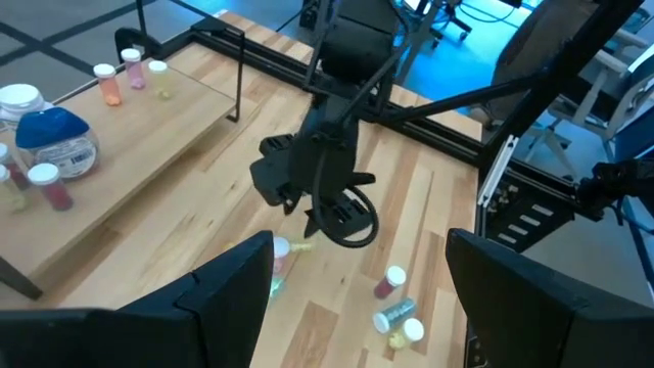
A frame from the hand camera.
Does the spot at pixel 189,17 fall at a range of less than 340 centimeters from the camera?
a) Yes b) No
a)
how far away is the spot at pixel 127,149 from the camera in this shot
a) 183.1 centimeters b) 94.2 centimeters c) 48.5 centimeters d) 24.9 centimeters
c)
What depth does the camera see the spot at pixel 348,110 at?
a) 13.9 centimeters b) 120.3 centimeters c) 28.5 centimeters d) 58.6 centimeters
c)
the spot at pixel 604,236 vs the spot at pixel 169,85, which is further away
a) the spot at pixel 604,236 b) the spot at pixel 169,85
a)
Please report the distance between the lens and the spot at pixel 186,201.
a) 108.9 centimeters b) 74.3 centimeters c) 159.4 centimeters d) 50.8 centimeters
d)
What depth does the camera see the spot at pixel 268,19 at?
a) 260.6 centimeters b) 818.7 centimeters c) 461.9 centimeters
a)
